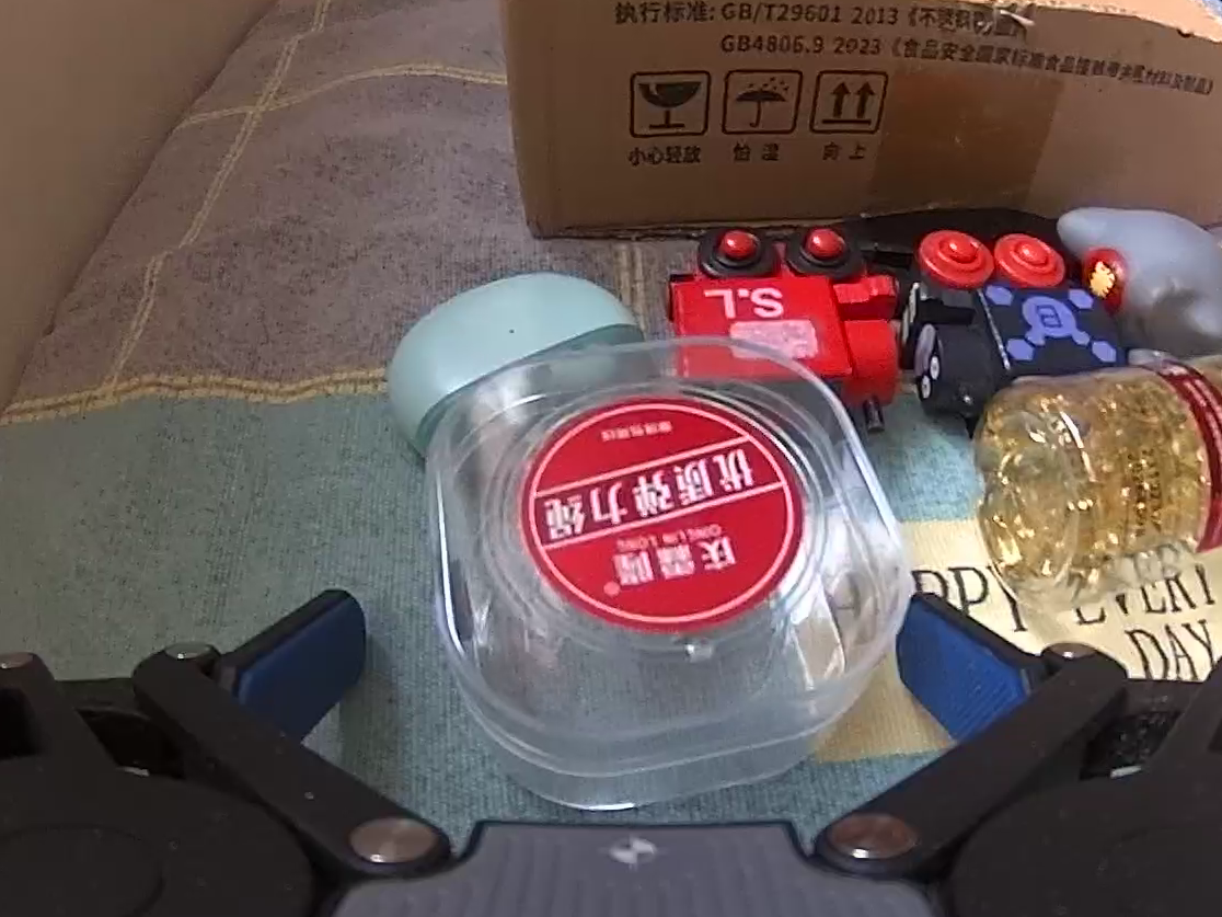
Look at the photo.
Question: Given a maximum jaw aperture of 0.1 m, is the red label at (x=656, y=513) too wide to be grasped between the jaws?
Answer: no

Question: With respect to the red label, does the cardboard box at (x=741, y=33) appear down or up in the frame?
Answer: up

